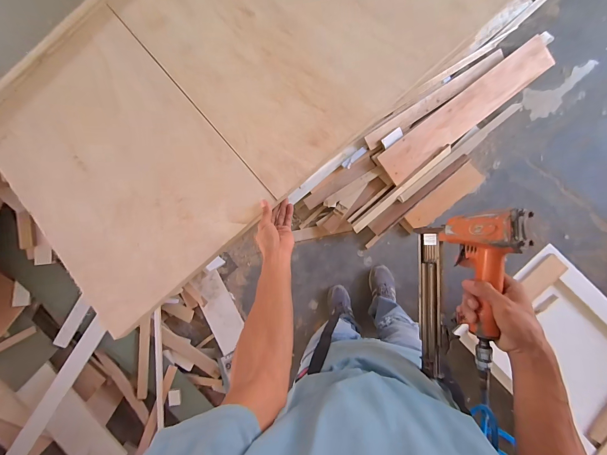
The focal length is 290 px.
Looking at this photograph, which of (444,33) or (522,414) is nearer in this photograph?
(522,414)

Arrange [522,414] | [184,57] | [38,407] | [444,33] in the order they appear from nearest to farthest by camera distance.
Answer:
[522,414], [444,33], [184,57], [38,407]

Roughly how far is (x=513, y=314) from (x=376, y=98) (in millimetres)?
484

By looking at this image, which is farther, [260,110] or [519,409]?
[260,110]

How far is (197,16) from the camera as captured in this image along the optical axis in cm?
68.5

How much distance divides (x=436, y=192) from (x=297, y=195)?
0.627 metres

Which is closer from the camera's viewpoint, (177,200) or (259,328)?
(259,328)

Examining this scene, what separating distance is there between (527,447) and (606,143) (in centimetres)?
149.2

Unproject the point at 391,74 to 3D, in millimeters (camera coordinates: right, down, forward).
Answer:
(192, -336, 630)

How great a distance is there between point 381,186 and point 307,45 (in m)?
0.789

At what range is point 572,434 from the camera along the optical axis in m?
0.350

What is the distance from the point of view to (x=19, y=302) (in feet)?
3.939

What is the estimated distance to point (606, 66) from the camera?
130.6 cm

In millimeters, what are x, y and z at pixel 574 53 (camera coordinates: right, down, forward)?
(1247, -800, 1322)

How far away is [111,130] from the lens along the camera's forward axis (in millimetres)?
657

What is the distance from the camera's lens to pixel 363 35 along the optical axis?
24.91 inches

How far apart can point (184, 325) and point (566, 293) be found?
1.587m

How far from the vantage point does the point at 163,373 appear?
51.65 inches

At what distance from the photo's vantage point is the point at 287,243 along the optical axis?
0.593m

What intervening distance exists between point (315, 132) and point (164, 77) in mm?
383

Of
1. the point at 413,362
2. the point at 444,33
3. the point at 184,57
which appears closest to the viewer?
the point at 413,362

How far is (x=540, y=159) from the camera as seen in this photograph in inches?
50.45

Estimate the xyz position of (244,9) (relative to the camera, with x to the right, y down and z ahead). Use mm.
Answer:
(-137, -508, 671)
